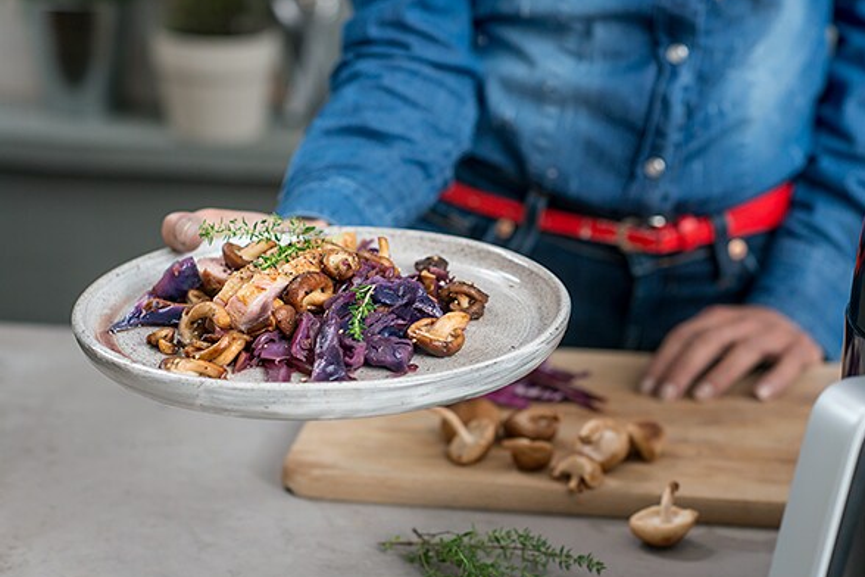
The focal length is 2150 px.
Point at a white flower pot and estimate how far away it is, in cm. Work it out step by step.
Position in the image: (216, 84)
Edges: (156, 72), (271, 94)
Size in pixels = √((271 − 156)² + (94 − 72)²) = 117 px
True size ≈ 14.4 cm
Distance = focal length × true size ÷ size in pixels = 2150 × 14.4 ÷ 117 = 264.6 cm
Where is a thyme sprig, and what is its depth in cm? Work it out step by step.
Position in the image: (268, 231)
Edges: (200, 230), (321, 242)
Size in pixels = √((321 − 200)² + (242 − 230)²) = 122 px
True size ≈ 7.1 cm
Distance = focal length × true size ÷ size in pixels = 2150 × 7.1 ÷ 122 = 125.1 cm
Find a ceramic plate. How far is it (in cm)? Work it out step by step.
Position in the image: (372, 390)
Edges: (90, 355), (567, 324)
Size in pixels = √((567 − 90)² + (355 − 324)²) = 478 px
True size ≈ 25.5 cm
Distance = focal length × true size ÷ size in pixels = 2150 × 25.5 ÷ 478 = 114.7 cm
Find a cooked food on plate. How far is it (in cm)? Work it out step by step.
Position in the image: (302, 305)
Edges: (111, 328), (484, 305)
Size in pixels = √((484 − 111)² + (328 − 305)²) = 374 px
True size ≈ 20.6 cm
Distance = focal length × true size ÷ size in pixels = 2150 × 20.6 ÷ 374 = 118.4 cm
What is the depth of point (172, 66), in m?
2.632
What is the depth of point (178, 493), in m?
1.328
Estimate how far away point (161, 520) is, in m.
1.291
